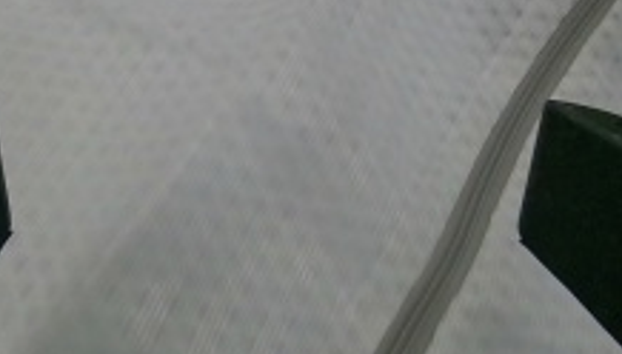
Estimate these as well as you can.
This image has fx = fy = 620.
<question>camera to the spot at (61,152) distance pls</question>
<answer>~16.2 cm</answer>
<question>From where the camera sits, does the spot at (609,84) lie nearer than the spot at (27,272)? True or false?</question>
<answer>false</answer>
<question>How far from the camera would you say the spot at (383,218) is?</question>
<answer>~17.0 cm</answer>
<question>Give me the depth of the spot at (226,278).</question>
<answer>~15.5 cm</answer>
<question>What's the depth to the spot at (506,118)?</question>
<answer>~19.5 cm</answer>
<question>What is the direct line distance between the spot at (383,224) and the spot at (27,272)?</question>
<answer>~9.3 cm</answer>
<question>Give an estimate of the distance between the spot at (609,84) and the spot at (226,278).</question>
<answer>~13.6 cm</answer>
